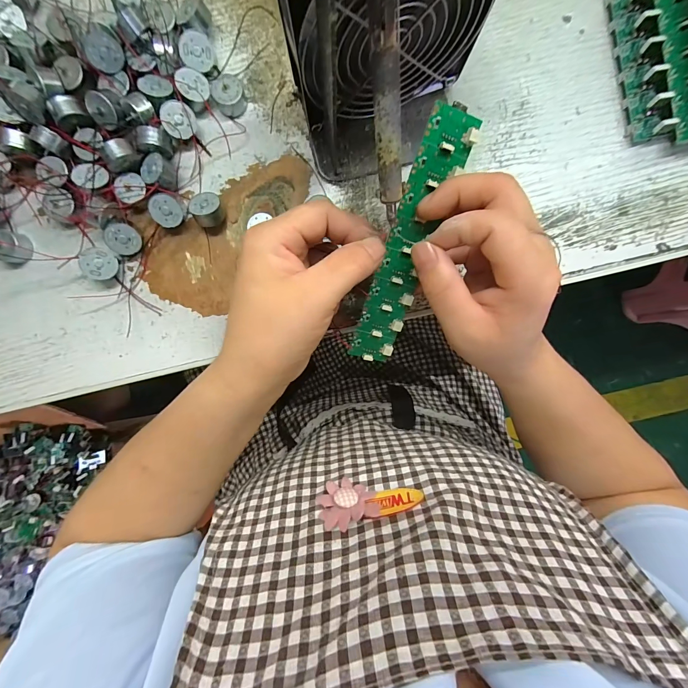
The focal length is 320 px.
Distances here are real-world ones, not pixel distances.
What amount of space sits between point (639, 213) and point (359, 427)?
0.943 ft

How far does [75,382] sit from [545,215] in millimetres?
407

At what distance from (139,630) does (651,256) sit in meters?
0.427

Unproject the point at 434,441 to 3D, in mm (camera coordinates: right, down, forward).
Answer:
(73, 78, 254)

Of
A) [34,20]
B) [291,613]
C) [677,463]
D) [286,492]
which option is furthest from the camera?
[677,463]

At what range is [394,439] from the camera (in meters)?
0.261

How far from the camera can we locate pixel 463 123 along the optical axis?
6.90 inches

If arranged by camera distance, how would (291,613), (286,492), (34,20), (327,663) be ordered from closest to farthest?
(327,663) < (291,613) < (286,492) < (34,20)

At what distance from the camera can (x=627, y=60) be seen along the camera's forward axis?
0.242 meters

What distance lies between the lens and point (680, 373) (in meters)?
0.914

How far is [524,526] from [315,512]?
12.5 centimetres

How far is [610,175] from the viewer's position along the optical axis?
25.4 centimetres

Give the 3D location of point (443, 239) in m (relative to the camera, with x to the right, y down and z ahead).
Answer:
(0.055, -0.057, 0.175)

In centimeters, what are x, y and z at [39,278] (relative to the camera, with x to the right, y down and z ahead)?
(-24.5, -5.3, 25.6)

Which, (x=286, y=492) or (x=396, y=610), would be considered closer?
(x=396, y=610)

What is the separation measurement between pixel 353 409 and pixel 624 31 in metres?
0.394

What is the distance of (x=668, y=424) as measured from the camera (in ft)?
3.153

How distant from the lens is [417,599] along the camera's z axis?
0.142m

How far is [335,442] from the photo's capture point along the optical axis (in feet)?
0.875

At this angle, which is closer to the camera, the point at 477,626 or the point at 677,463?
the point at 477,626

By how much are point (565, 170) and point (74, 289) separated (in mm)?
403

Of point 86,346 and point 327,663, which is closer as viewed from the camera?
point 327,663

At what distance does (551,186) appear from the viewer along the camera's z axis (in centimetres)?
25.3
